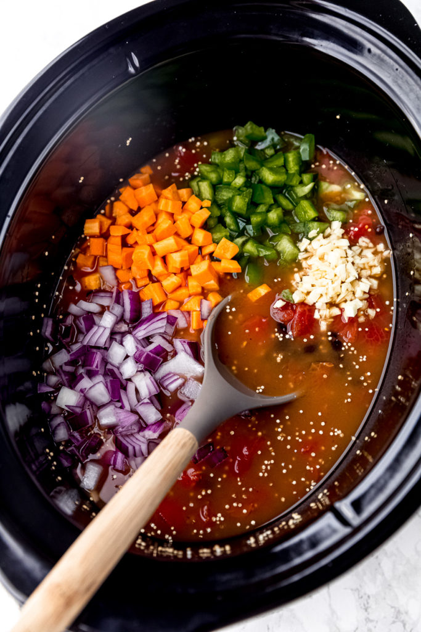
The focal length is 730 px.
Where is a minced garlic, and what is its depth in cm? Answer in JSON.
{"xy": [338, 274], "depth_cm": 43.8}
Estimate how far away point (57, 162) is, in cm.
41.8
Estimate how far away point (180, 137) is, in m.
0.48
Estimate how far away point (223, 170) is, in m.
0.47
